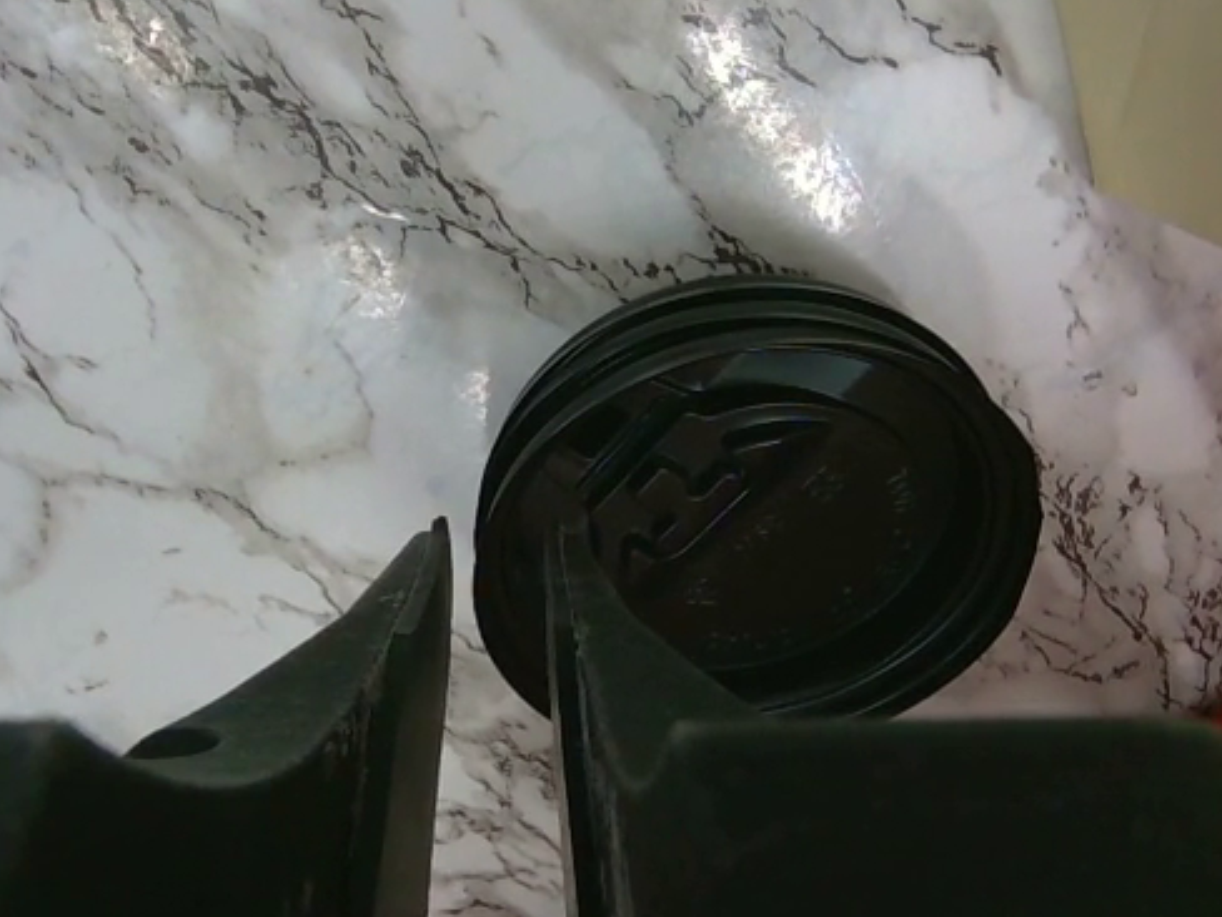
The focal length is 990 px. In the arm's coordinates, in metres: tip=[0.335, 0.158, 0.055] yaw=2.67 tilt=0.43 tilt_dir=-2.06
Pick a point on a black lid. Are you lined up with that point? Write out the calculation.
Black lid: pixel (795, 482)
Spot straight below the gripper: (500, 498)
Error right in the image ≈ 0.049 m
Error up in the image ≈ 0.000 m
Image right, in the arm's axes = (cos(yaw), sin(yaw)) = (cos(2.67), sin(2.67)) = (-0.891, 0.454)
Image up, in the arm's axes = (-sin(yaw), cos(yaw)) = (-0.454, -0.891)
Move = error right × image right + error up × image up = 0.049 × (-0.891, 0.454) + 0.000 × (-0.454, -0.891) = (-0.044, 0.022) m
New position = tip + move = (0.335, 0.158) + (-0.044, 0.022) = (0.291, 0.180) m
Distance to move = √((-0.044)² + 0.022²) = 0.049 m
Lined up (within 0.02 m)? 0.049 ≥ 0.02, so no
